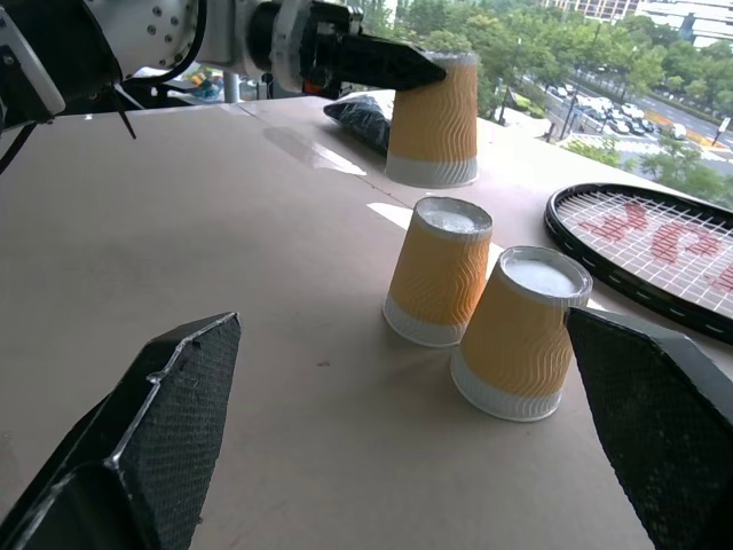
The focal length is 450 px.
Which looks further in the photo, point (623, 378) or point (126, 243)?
point (126, 243)

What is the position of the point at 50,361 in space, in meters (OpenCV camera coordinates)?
(-0.180, 0.051, 0.260)

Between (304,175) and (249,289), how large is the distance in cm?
21.6

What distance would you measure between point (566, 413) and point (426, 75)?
0.729 ft

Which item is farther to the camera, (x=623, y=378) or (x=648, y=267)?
(x=648, y=267)

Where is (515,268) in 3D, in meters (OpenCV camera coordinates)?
(0.085, -0.003, 0.245)

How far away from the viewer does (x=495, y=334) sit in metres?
0.252

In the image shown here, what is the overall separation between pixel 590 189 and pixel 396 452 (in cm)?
44.1

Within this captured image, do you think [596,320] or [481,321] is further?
[481,321]

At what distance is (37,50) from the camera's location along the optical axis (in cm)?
23.8

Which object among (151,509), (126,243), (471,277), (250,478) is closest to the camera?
(151,509)

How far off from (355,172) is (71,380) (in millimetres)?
375

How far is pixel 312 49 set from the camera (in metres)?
0.291

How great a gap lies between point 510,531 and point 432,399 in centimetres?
8.1

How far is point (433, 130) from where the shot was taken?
0.295m

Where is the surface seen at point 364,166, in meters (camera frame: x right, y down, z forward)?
(0.006, -0.132, 0.557)

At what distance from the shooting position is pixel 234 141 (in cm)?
58.0

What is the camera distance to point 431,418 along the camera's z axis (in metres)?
0.259

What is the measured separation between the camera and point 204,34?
29.1 centimetres

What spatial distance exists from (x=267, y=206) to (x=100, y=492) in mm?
404

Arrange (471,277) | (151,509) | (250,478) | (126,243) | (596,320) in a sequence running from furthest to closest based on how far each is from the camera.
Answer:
(126,243)
(471,277)
(250,478)
(596,320)
(151,509)

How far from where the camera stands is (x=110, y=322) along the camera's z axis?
0.958 feet

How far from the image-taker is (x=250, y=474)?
22.0 cm
